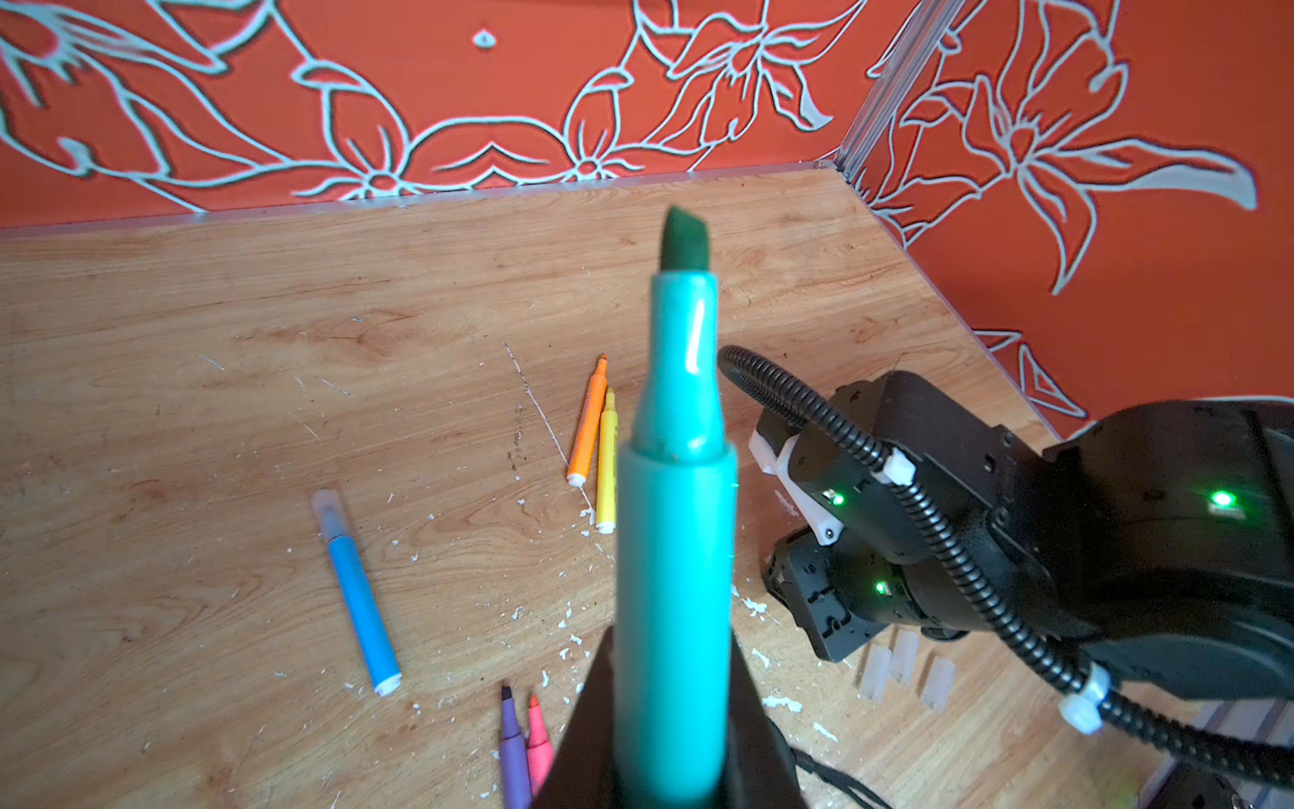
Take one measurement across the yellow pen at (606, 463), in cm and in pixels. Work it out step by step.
Actual size ≈ 12.2 cm
Opposite edges: (605, 533), (608, 388)
Size in pixels = √((608 − 605)² + (533 − 388)²) = 145 px
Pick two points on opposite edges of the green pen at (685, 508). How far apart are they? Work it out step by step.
Actual size ≈ 1.4 cm
Opposite edges: (619, 507), (735, 510)
Size in pixels = √((735 − 619)² + (510 − 507)²) = 116 px
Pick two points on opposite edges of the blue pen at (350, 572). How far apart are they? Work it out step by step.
Actual size ≈ 13.6 cm
Opposite edges: (322, 489), (391, 692)
Size in pixels = √((391 − 322)² + (692 − 489)²) = 214 px
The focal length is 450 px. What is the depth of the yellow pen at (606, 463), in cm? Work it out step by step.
Depth = focal length × actual size / size in pixels = 450 × 12.2 / 145 = 37.9 cm
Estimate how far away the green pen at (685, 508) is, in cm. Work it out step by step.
Depth = focal length × actual size / size in pixels = 450 × 1.4 / 116 = 5.4 cm
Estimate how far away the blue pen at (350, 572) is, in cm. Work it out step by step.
Depth = focal length × actual size / size in pixels = 450 × 13.6 / 214 = 28.6 cm
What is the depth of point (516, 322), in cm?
43.9
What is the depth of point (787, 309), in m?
0.537
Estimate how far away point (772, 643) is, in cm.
34.9
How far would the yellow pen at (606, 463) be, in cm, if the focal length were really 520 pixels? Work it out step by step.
Depth = focal length × actual size / size in pixels = 520 × 12.2 / 145 = 43.8 cm
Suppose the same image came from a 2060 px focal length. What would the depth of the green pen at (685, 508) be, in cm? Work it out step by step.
Depth = focal length × actual size / size in pixels = 2060 × 1.4 / 116 = 24.9 cm
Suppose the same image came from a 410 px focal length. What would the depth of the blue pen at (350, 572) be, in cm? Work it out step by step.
Depth = focal length × actual size / size in pixels = 410 × 13.6 / 214 = 26.1 cm
